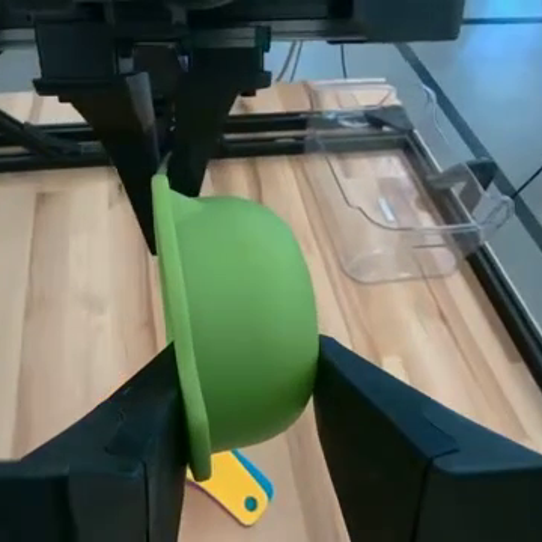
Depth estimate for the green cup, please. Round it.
9 centimeters.

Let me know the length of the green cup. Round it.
5 centimeters.

